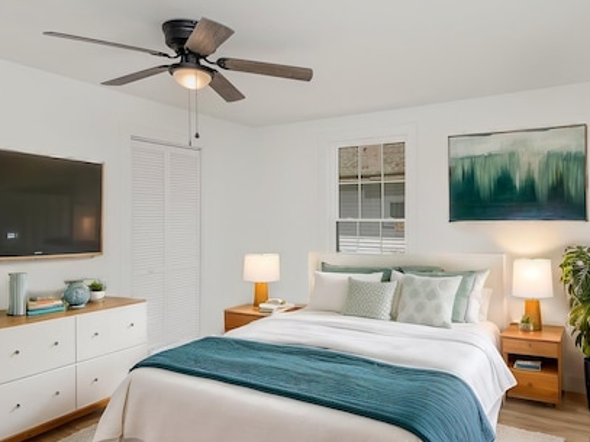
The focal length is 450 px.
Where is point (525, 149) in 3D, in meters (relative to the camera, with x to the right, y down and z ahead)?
(2.04, -0.63, 3.76)

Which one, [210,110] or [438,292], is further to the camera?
[210,110]

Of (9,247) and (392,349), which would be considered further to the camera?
(9,247)

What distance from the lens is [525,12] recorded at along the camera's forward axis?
2.36 metres

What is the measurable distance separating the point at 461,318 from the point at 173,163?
10.1 feet

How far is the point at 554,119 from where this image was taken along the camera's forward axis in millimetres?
3643

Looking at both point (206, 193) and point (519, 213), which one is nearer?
point (519, 213)

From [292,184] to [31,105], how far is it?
2556 millimetres

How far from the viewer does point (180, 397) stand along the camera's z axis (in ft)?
7.69

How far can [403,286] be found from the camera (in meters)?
3.58

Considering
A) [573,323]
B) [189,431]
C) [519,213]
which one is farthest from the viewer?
[519,213]

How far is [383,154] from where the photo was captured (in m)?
4.61

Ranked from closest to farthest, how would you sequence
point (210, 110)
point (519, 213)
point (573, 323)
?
point (573, 323) → point (519, 213) → point (210, 110)

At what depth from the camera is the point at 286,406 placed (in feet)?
6.81

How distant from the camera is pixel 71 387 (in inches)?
129

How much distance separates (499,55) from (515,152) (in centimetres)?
111

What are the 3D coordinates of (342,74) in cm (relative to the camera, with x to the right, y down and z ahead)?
(38, -114, 348)

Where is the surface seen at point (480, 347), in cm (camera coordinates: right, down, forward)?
(122, 83, 282)

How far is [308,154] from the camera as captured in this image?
5068 millimetres

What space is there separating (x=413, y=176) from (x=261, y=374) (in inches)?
107

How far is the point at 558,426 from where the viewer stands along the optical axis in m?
2.95

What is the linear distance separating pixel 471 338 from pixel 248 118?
10.7 ft

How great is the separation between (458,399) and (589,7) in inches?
86.0
